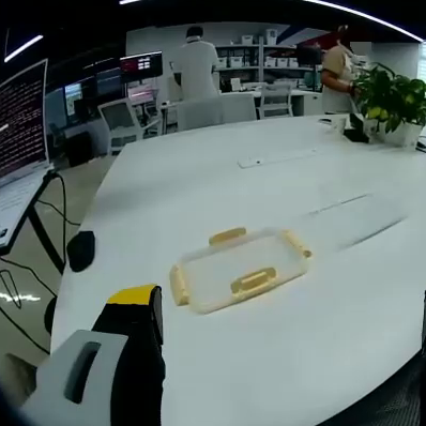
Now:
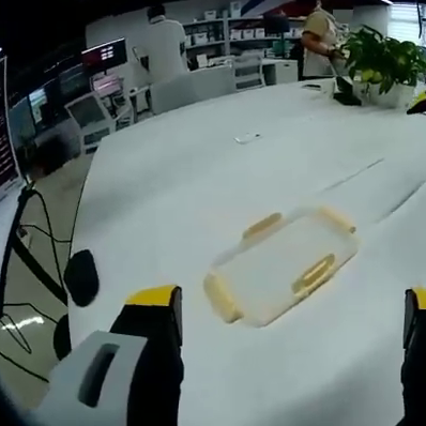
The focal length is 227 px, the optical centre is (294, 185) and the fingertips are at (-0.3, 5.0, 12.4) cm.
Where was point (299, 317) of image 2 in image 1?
[233, 314]
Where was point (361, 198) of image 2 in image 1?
[328, 228]
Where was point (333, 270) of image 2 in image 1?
[276, 283]
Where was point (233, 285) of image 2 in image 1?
[189, 278]
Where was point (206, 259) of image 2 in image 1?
[176, 254]
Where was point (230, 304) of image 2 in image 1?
[181, 291]
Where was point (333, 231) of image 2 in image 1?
[289, 252]
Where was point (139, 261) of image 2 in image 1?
[130, 249]
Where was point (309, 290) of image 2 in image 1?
[250, 294]
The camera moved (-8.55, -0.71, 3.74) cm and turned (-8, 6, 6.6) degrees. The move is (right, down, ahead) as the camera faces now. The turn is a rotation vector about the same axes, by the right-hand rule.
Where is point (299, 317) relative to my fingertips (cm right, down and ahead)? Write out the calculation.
In image 1: (233, 314)
Lens distortion: too large to triangulate
Estimated depth ~ 20.8 cm
Right of the camera ~ 0.5 cm
Down from the camera ~ 13.7 cm
From the fingertips = (right, down, depth) - fingertips = (0.5, 13.7, 20.8) - (-0.3, 5.0, 12.4) = (0.8, 8.7, 8.4) cm
Would the fingertips close on that exact spot? no
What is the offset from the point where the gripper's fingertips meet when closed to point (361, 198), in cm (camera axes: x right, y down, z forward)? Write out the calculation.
In image 1: (328, 228)
Lens distortion: small
Corrected for the turn = (328, 228) rotated by (8, -6, -6.6) degrees = (306, 193)
Shift in x = 306 - 361 = -55 px
Pixels from centre = 306 - 294 = 12 px
Depth = (focal length * move right - pixels from centre * move ahead) / shift = (227 * (-8.55) - 12 * 3.74) / (-55) = (-1940.85 - 44.88) / (-55) = -1985.73 / (-55) = 36.1 cm
Right of the camera ~ 10.9 cm
Down from the camera ~ 2.2 cm
From the fingertips = (right, down, depth) - fingertips = (10.9, 2.2, 36.1) - (-0.3, 5.0, 12.4) = (11.2, -2.8, 23.7) cm
Would the fingertips close on that exact spot? no
